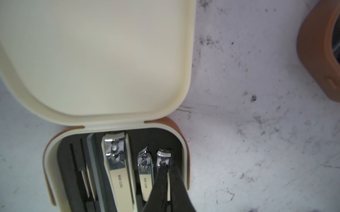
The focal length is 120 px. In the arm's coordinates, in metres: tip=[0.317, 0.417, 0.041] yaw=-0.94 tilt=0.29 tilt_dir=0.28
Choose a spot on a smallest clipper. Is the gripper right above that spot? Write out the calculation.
Smallest clipper: pixel (164, 155)
Where the gripper would land: (167, 167)
Gap right in the image ~ -0.003 m
Gap up in the image ~ 0.010 m
Image right, in the arm's axes = (cos(yaw), sin(yaw)) = (cos(-0.94), sin(-0.94)) = (0.590, -0.808)
Image up, in the arm's axes = (-sin(yaw), cos(yaw)) = (0.808, 0.590)
Move = gap right * image right + gap up * image up = -0.003 * (0.590, -0.808) + 0.010 * (0.808, 0.590) = (0.006, 0.008) m
New position = tip + move = (0.317, 0.417) + (0.006, 0.008) = (0.323, 0.425) m
Distance to move = sqrt(0.006**2 + 0.008**2) = 0.010 m
Lined up (within 0.02 m)? 0.010 < 0.02, so yes
